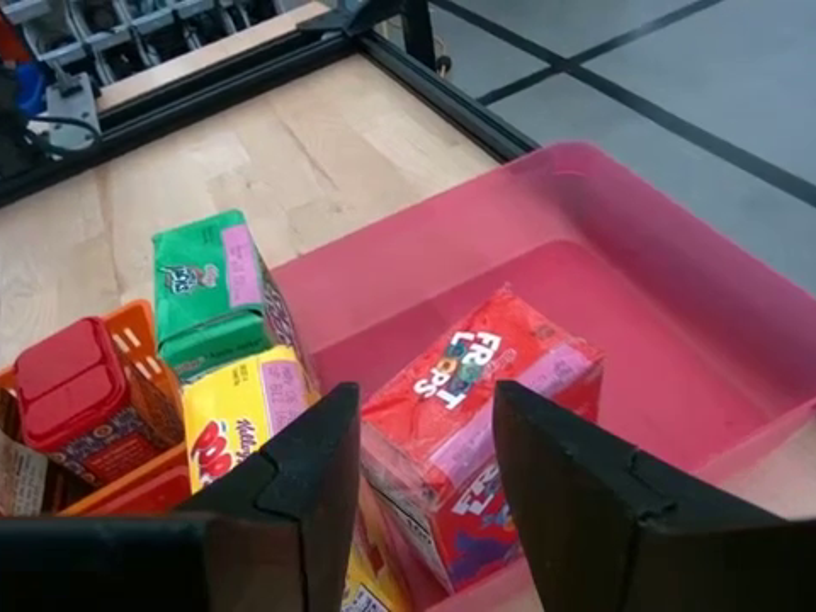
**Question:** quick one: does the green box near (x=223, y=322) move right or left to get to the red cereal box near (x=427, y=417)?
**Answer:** right

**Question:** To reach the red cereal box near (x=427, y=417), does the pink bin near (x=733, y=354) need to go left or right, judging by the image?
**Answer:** left

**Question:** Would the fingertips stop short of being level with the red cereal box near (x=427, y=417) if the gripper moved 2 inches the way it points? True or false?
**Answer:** false

